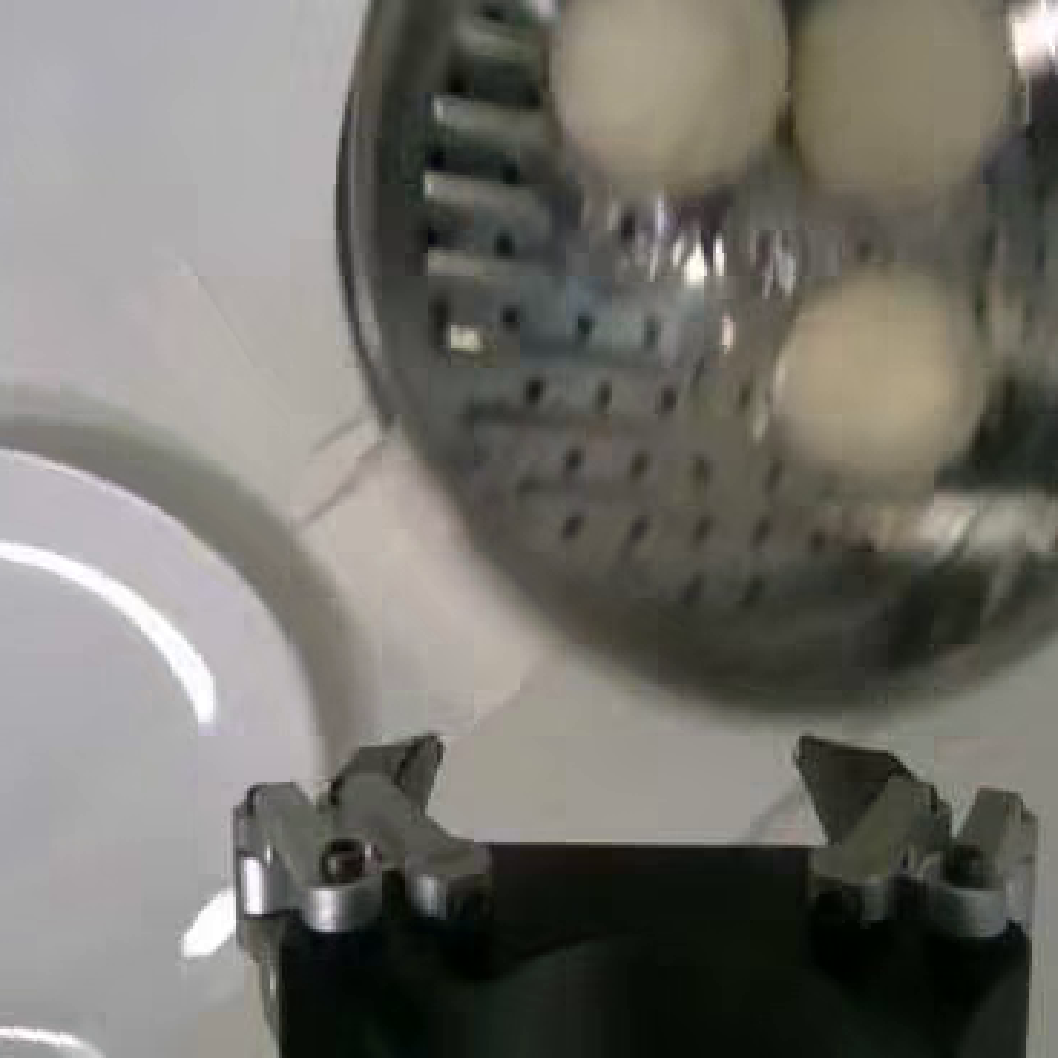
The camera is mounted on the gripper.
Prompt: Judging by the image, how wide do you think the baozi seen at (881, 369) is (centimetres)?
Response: Looks like 7.1 centimetres.

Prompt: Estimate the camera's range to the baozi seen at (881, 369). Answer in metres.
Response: 0.313 metres.

